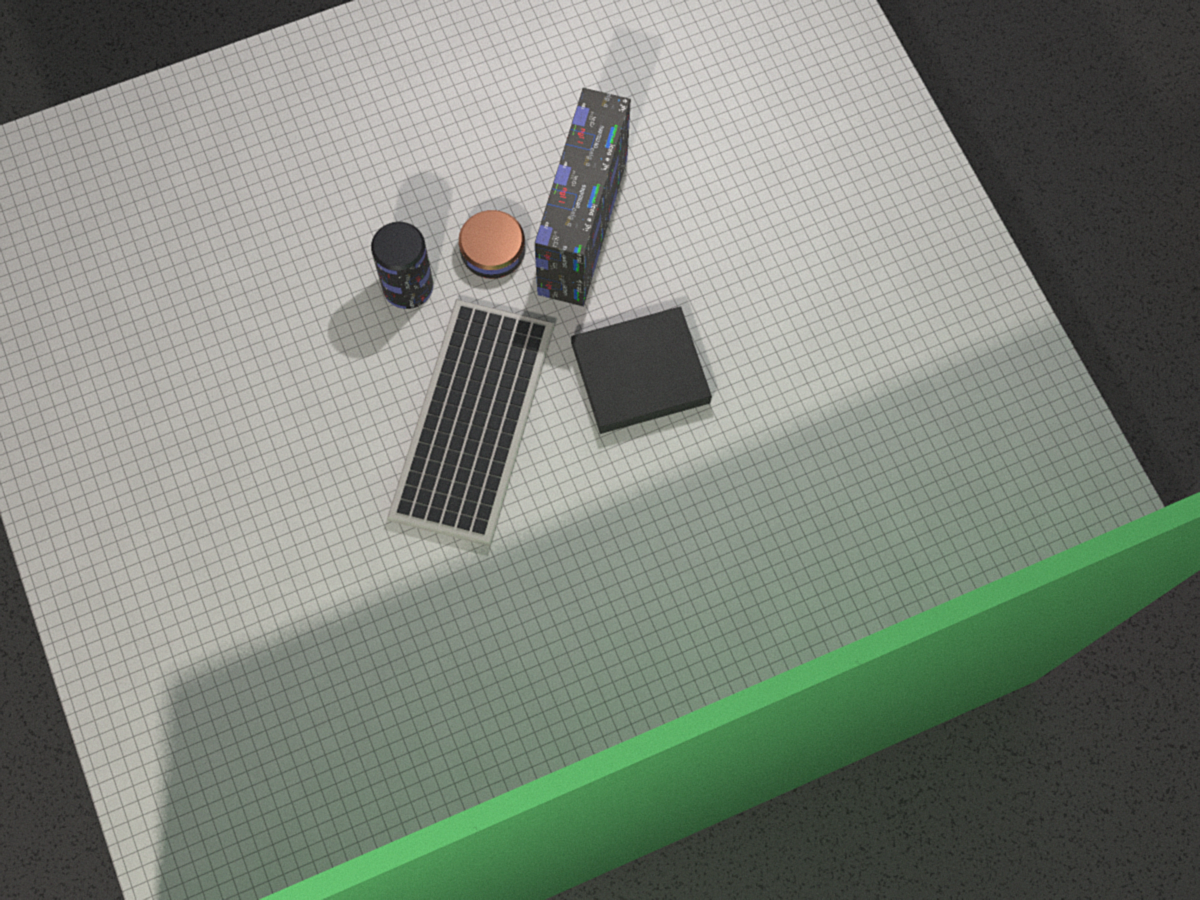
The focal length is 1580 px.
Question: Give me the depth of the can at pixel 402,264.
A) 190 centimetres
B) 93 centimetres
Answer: A) 190 centimetres

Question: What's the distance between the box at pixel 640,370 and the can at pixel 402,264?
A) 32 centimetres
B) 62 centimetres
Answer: A) 32 centimetres

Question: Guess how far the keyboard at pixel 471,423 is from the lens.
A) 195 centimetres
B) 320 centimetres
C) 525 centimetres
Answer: A) 195 centimetres

